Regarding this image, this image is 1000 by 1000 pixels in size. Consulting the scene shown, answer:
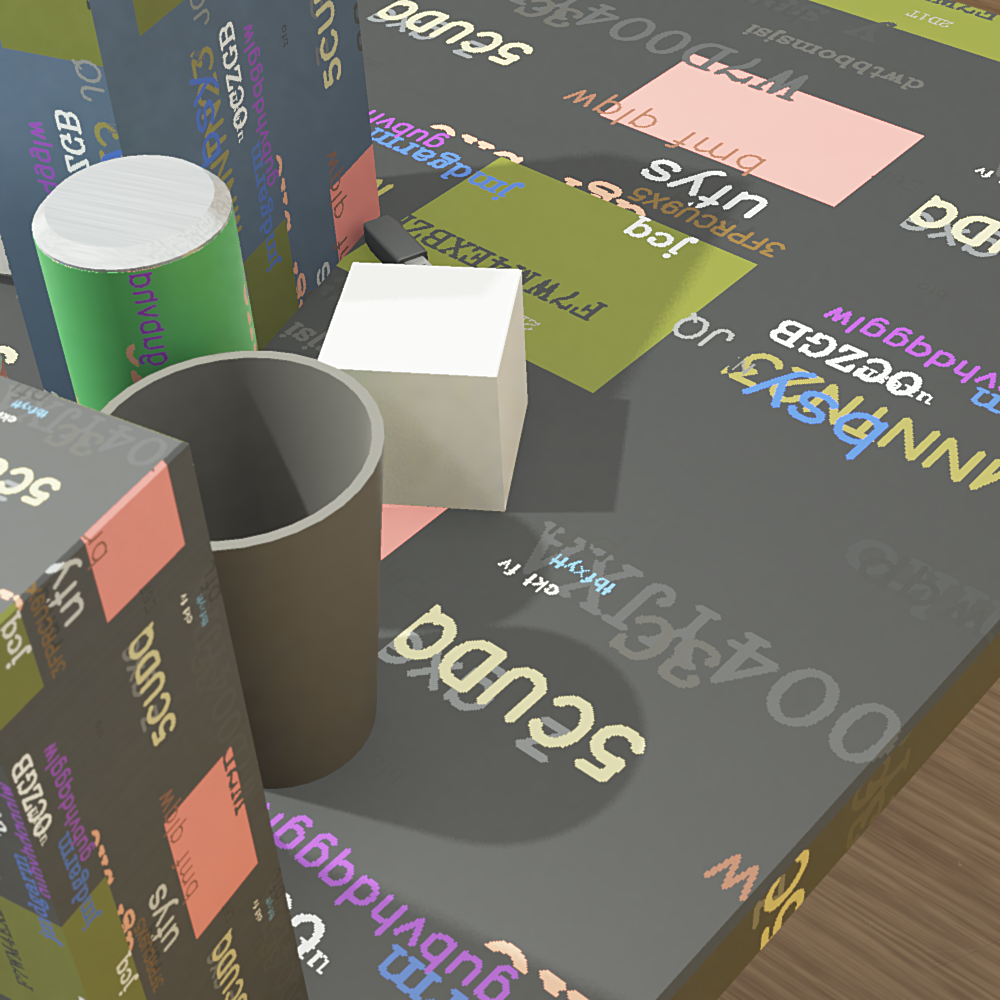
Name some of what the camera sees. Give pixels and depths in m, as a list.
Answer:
- cup (299, 574): 0.425 m

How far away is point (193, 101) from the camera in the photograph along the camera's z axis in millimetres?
556

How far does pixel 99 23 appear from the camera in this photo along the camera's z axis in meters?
0.50

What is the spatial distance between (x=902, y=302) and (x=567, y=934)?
0.30 m

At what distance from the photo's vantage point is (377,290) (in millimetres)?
566

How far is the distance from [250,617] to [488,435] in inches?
5.45

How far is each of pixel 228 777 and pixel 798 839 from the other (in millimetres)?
174

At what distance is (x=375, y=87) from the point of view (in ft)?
2.55

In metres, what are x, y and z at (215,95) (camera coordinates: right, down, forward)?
(-0.092, -0.130, 0.567)

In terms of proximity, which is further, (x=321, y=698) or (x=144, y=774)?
(x=321, y=698)

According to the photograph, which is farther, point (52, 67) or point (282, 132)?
point (282, 132)

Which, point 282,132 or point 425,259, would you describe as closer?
point 282,132

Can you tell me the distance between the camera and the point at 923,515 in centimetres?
55.8

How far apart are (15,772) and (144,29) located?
29.2cm

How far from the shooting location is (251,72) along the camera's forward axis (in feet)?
1.91

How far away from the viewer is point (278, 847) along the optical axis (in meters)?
0.47

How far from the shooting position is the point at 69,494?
0.995 ft

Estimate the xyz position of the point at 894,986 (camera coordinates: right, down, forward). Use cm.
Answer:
(29.7, 36.6, 132.7)
